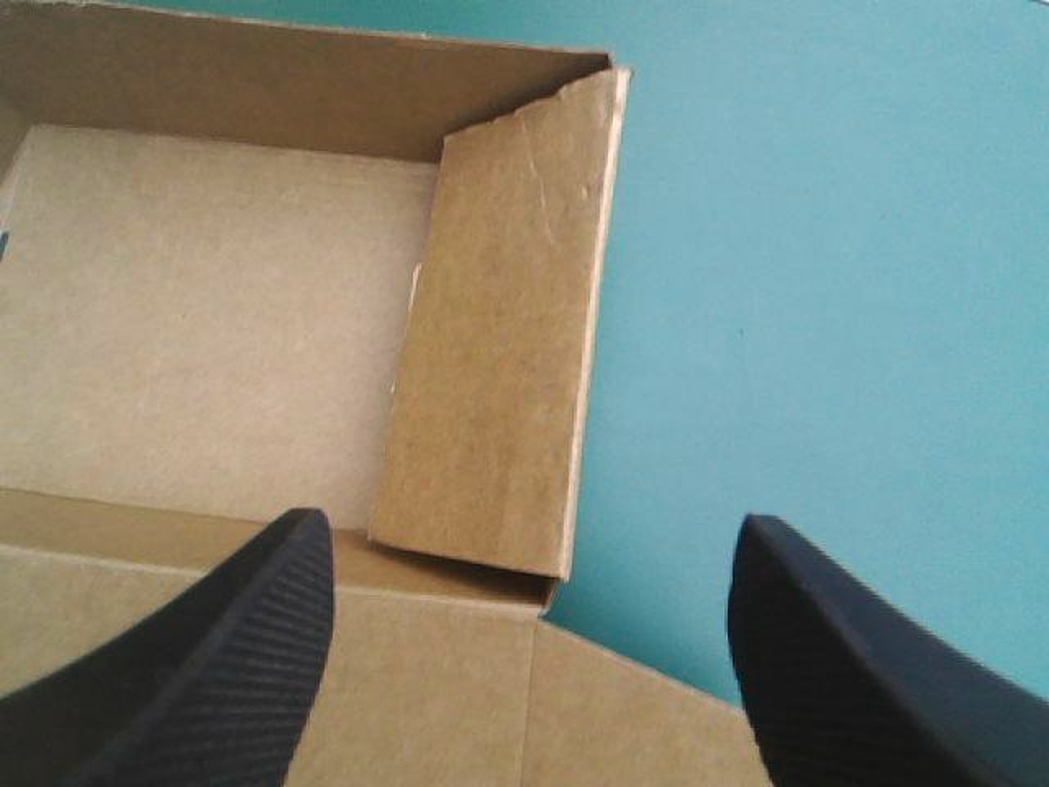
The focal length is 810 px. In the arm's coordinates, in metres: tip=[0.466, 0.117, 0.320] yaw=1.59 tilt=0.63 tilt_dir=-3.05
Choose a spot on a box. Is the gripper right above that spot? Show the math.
Box: pixel (300, 266)
Spot straight below the gripper: (551, 574)
Offset right in the image ≈ -0.117 m
Offset up in the image ≈ 0.136 m
Image right, in the arm's axes = (cos(yaw), sin(yaw)) = (cos(1.59), sin(1.59)) = (-0.019, 1.000)
Image up, in the arm's axes = (-sin(yaw), cos(yaw)) = (-1.000, -0.019)
Move = offset right · image right + offset up · image up = -0.117 · (-0.019, 1.000) + 0.136 · (-1.000, -0.019) = (-0.134, -0.120) m
Target = tip + move = (0.466, 0.117) + (-0.134, -0.120) = (0.332, -0.003) m
Length of the move = √((-0.134)² + (-0.120)²) = 0.180 m
Lined up (within 0.02 m)? 0.180 ≥ 0.02, so no
